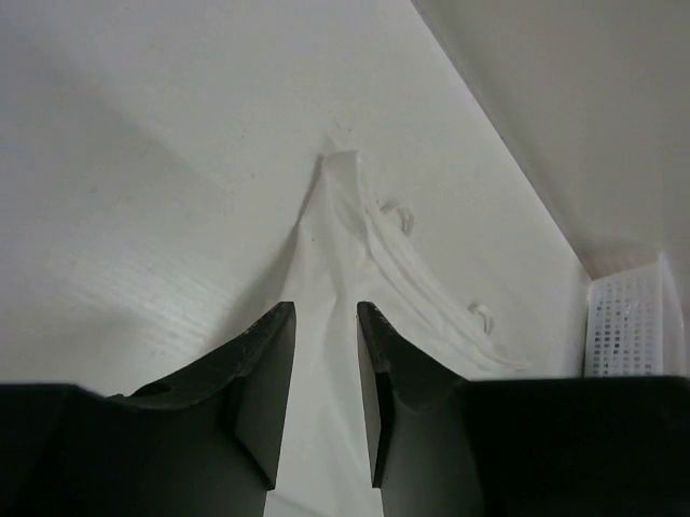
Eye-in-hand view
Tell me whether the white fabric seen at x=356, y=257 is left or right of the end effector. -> right
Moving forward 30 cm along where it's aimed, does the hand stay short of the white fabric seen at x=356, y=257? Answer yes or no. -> no
